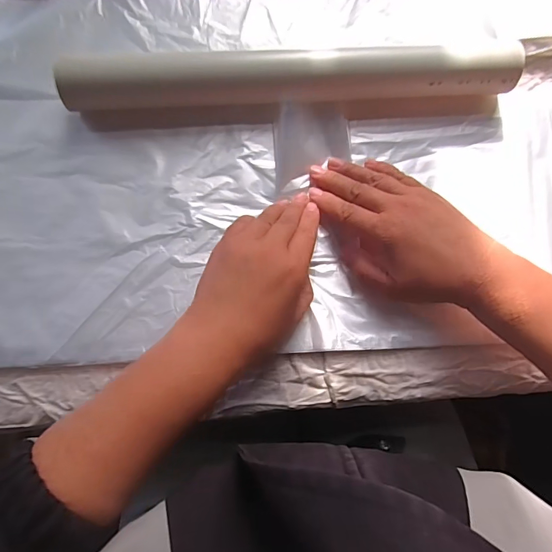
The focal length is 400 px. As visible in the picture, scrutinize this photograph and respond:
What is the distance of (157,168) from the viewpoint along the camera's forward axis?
332 millimetres

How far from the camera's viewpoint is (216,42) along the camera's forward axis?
349mm

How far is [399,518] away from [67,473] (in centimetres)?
17.4

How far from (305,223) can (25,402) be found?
0.25 m

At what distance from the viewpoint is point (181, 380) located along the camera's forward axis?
0.785ft

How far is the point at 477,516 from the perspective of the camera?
0.701 feet

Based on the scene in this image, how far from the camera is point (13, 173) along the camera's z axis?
319 mm

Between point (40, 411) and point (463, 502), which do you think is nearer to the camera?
point (463, 502)

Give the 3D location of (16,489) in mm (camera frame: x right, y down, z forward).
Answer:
(-132, 109, 205)

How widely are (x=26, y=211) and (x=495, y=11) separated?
438mm

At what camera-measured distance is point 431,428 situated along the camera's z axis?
42.6 cm

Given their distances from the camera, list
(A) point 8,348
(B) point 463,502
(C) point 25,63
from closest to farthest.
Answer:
(B) point 463,502
(A) point 8,348
(C) point 25,63

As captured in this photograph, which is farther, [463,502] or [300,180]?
[300,180]

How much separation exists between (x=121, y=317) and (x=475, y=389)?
28.7 cm

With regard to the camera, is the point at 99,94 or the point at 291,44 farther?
the point at 291,44

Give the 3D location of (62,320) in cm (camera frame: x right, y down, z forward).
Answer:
(-16.2, 3.4, 30.5)

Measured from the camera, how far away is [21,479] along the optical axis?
0.21 metres

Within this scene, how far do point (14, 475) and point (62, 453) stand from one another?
24mm

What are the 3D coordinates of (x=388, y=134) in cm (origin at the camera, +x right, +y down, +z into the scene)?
(9.8, -12.2, 34.8)

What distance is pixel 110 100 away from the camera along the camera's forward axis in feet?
1.05

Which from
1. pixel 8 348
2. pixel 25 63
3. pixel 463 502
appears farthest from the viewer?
pixel 25 63

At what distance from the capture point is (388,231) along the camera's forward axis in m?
0.29

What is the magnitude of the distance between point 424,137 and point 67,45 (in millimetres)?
309
